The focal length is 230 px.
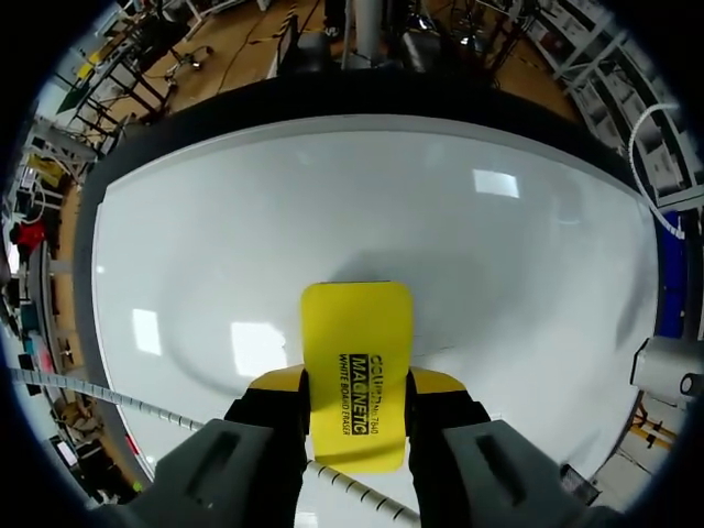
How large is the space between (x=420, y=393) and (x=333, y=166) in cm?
13.7

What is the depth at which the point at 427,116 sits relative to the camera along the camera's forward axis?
5.51 inches

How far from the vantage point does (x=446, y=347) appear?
0.136m

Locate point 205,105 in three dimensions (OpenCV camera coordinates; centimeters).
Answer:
(-15.3, -16.5, 15.0)

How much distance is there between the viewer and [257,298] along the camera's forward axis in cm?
13.9

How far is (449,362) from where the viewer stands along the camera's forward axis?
13.5 centimetres

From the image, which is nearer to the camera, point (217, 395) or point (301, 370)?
point (301, 370)

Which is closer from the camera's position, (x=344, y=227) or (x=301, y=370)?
(x=301, y=370)

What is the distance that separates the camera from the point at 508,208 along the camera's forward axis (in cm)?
13.7

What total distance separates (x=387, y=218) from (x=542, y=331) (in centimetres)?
15.0

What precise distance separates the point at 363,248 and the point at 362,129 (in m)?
0.085

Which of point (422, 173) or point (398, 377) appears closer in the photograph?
point (398, 377)

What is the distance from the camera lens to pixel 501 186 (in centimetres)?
13.7

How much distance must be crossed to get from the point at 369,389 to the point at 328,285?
0.049 m

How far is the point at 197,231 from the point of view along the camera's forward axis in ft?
0.466

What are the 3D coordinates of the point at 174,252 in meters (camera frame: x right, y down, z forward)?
(-0.146, -0.013, 0.142)

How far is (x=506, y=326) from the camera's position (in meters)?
0.135

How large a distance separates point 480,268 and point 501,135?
0.372 ft

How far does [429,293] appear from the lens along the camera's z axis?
13.7cm

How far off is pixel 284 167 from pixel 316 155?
0.076 ft

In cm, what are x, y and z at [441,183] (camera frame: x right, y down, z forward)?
(5.5, -5.7, 13.8)
